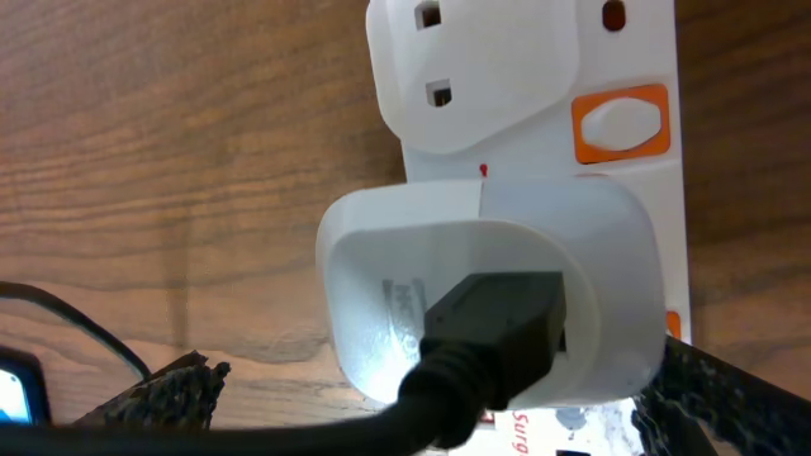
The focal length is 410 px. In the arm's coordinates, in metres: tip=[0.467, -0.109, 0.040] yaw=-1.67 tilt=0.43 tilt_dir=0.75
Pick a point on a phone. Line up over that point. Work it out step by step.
Phone: pixel (23, 394)
Where the gripper would land: (400, 376)
Gap right in the image: about -0.242 m
Gap up in the image: about -0.082 m
Image right, in the arm's axes = (cos(yaw), sin(yaw)) = (cos(-1.67), sin(-1.67)) = (-0.099, -0.995)
Image up, in the arm's axes = (-sin(yaw), cos(yaw)) = (0.995, -0.099)
Move = gap right * image right + gap up * image up = -0.242 * (-0.099, -0.995) + (-0.082) * (0.995, -0.099) = (-0.058, 0.249) m
New position = tip + move = (0.467, -0.109) + (-0.058, 0.249) = (0.409, 0.140) m
Distance to move = sqrt((-0.058)^2 + 0.249^2) = 0.256 m
Already lined up (within 0.02 m)? 0.256 >= 0.02, so no
